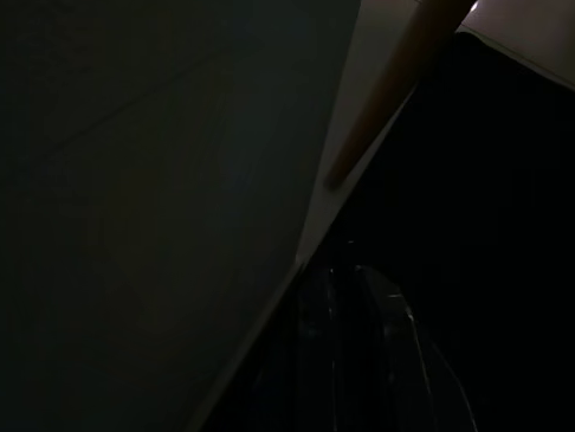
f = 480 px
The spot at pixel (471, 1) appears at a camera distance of 44.4 centimetres.
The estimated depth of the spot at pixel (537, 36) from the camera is 87.7 centimetres.
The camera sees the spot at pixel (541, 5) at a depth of 90.0 centimetres.
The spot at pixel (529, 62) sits 86.6 centimetres from the camera.
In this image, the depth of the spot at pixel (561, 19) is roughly 89.2 centimetres.
